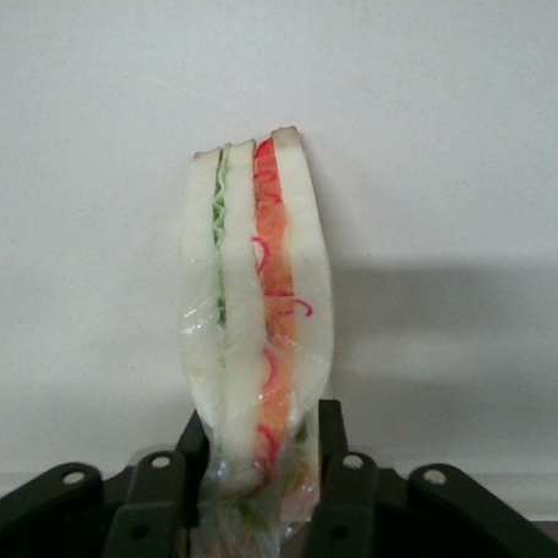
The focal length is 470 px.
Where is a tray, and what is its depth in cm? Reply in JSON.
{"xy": [498, 130], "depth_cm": 20.2}
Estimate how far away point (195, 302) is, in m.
0.15
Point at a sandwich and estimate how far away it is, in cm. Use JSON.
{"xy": [257, 327], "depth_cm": 14.5}
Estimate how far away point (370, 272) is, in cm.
21.5
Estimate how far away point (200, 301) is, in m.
0.15
